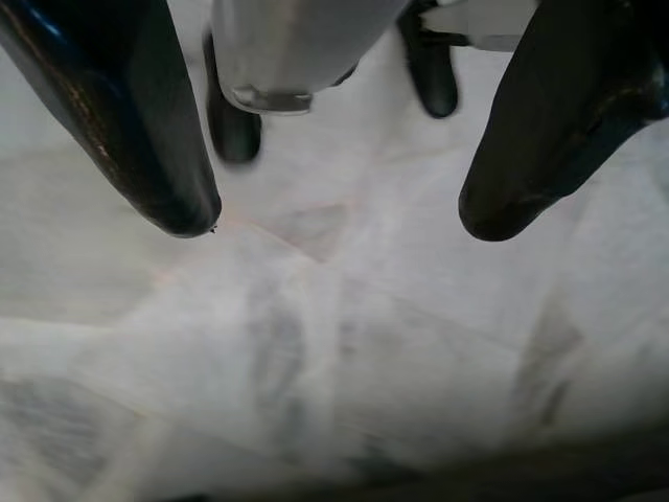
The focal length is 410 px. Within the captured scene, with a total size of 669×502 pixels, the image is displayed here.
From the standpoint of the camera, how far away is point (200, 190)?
8.6 centimetres

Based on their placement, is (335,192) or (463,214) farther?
(335,192)

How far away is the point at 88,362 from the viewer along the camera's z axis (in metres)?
0.586

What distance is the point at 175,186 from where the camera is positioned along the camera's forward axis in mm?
73

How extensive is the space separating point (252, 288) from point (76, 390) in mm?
286

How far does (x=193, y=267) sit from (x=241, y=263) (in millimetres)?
69

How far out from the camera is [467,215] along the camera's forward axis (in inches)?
4.03

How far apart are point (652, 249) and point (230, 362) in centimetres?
86.7

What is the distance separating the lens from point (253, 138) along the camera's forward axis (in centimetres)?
57.8

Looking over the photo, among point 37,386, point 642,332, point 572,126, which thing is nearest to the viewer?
point 572,126

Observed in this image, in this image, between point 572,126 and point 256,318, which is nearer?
point 572,126

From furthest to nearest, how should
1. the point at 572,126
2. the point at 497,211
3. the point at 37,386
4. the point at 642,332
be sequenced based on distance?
the point at 642,332 > the point at 37,386 > the point at 497,211 > the point at 572,126

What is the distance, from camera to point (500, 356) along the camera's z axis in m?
0.807

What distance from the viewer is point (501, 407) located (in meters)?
0.828

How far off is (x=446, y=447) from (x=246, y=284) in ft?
1.741

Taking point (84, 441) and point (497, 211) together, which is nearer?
point (497, 211)

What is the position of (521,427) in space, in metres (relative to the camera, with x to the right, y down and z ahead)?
(0.377, 0.363, 0.842)

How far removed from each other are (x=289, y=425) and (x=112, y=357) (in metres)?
0.293

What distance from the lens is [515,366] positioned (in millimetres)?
819

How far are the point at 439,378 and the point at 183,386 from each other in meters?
0.453

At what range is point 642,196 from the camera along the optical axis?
0.831m

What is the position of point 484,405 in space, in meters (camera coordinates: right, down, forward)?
(0.294, 0.309, 0.820)

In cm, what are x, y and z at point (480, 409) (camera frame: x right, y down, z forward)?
(28.6, 31.7, 82.0)
